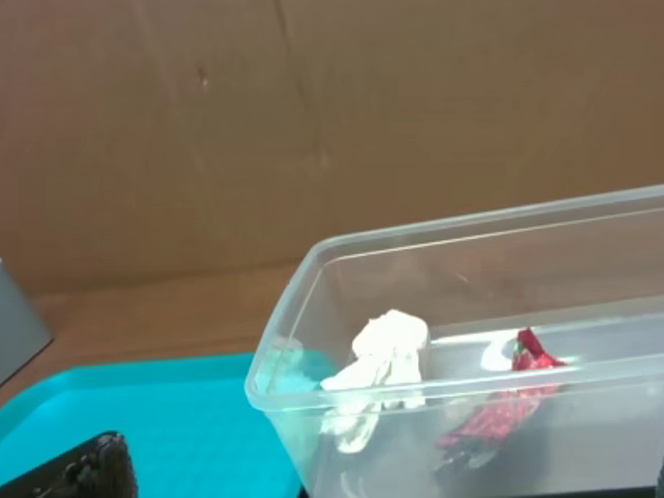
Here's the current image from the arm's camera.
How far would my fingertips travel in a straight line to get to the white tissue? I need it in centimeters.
27.8
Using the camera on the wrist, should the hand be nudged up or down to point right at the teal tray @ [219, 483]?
down
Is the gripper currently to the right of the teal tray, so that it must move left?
Yes.
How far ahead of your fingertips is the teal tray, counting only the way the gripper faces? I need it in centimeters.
19.1
